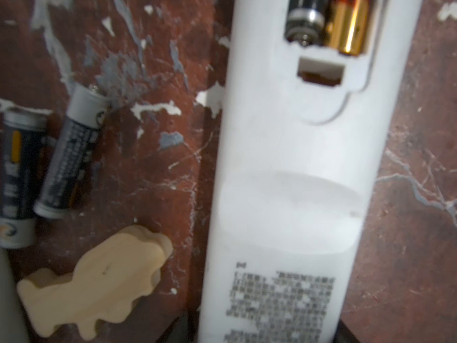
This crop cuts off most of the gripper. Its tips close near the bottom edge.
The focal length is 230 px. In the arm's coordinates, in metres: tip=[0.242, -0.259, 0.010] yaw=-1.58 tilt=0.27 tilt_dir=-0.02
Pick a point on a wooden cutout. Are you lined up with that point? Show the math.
Wooden cutout: at (116, 273)
Spot straight below the gripper: (255, 331)
Error right in the image ~ -0.049 m
Error up in the image ~ 0.028 m
Image right, in the arm's axes = (cos(yaw), sin(yaw)) = (cos(-1.58), sin(-1.58)) = (-0.009, -1.000)
Image up, in the arm's axes = (-sin(yaw), cos(yaw)) = (1.000, -0.009)
Move = error right * image right + error up * image up = -0.049 * (-0.009, -1.000) + 0.028 * (1.000, -0.009) = (0.028, 0.049) m
Target = tip + move = (0.242, -0.259) + (0.028, 0.049) = (0.270, -0.210) m
Length of the move = sqrt(0.028**2 + 0.049**2) = 0.056 m
Lined up (within 0.02 m)? 0.056 >= 0.02, so no
